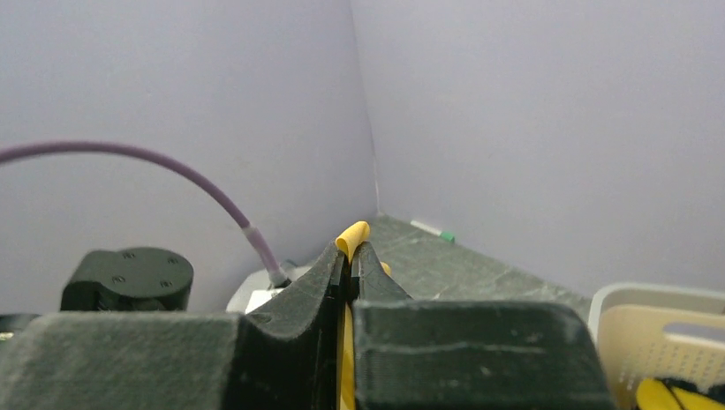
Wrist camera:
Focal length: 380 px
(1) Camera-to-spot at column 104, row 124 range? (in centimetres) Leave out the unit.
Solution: 53.8
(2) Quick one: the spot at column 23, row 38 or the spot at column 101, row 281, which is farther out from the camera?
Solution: spot at column 23, row 38
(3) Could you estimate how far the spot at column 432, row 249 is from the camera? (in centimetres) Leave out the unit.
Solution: 81.2
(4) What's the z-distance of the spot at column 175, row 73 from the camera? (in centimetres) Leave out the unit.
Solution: 58.2
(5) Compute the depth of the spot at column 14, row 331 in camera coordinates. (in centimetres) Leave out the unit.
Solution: 25.8
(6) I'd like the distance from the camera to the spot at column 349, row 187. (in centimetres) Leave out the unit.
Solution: 89.9
